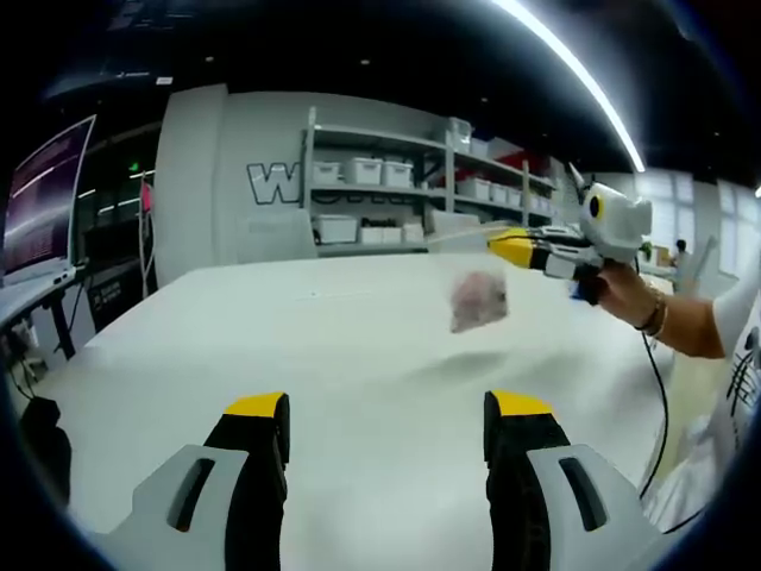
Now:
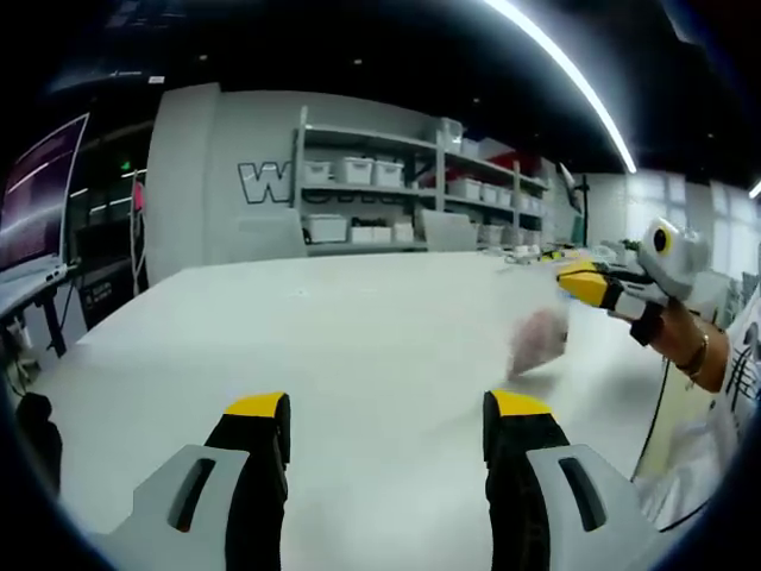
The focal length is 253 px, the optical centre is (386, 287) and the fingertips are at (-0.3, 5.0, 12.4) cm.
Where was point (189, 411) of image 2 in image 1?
[197, 415]
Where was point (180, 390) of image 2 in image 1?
[187, 395]
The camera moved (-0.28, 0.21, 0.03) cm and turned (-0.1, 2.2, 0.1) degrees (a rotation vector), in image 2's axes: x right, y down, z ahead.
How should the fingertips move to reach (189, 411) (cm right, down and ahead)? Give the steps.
Match in image 1: (197, 415)
Lens distortion: too large to triangulate
Depth ≈ 17.5 cm
Right of the camera ≈ -20.0 cm
Down from the camera ≈ 12.5 cm
From the fingertips = (right, down, depth) − fingertips = (-20.0, 12.5, 17.5) − (-0.3, 5.0, 12.4) = (-19.7, 7.5, 5.1) cm
If I closed now, would that point be between the fingertips? no
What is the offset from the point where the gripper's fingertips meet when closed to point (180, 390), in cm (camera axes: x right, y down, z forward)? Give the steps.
Match in image 1: (187, 395)
Lens distortion: too large to triangulate
Depth ≈ 19.8 cm
Right of the camera ≈ -23.5 cm
Down from the camera ≈ 11.7 cm
From the fingertips = (right, down, depth) − fingertips = (-23.5, 11.7, 19.8) − (-0.3, 5.0, 12.4) = (-23.2, 6.7, 7.4) cm
If I closed now, would that point be between the fingertips? no
